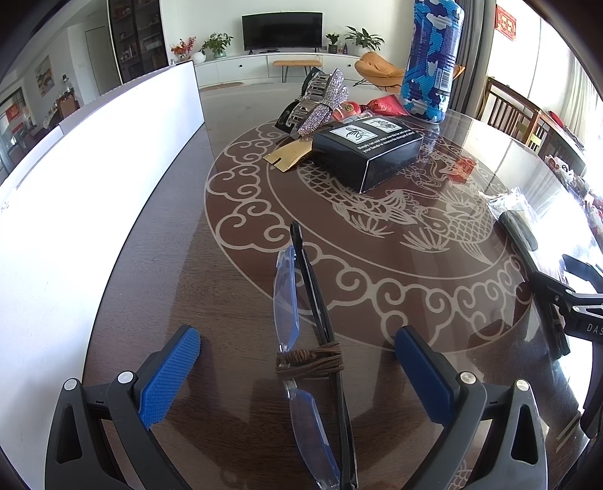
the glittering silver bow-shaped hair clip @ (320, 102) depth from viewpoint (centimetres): 19.7
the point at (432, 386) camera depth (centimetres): 6.6
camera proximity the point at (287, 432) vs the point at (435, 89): point at (287, 432)
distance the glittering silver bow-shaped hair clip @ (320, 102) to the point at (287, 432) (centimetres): 27.0
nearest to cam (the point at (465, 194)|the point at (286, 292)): point at (286, 292)
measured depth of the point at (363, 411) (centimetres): 9.4
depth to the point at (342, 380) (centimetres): 10.3
